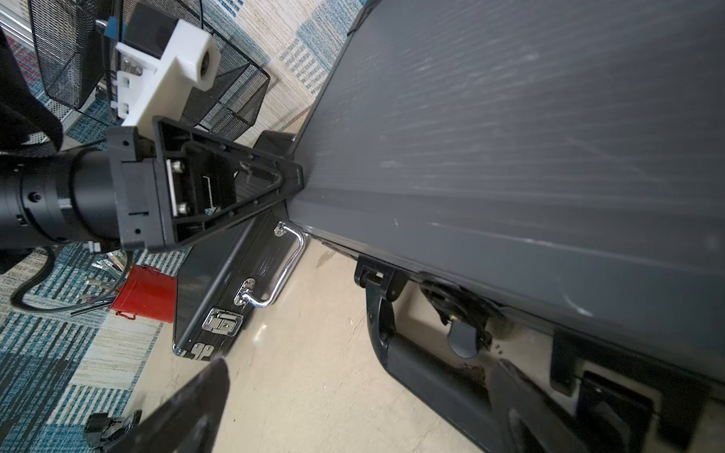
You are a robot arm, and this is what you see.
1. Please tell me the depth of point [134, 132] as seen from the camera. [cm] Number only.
15.6
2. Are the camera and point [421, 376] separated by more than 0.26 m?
no
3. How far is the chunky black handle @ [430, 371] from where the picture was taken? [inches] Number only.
6.1
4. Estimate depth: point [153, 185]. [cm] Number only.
15.5
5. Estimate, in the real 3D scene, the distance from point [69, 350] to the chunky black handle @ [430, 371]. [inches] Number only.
33.1
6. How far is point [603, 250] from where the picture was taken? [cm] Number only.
6.2
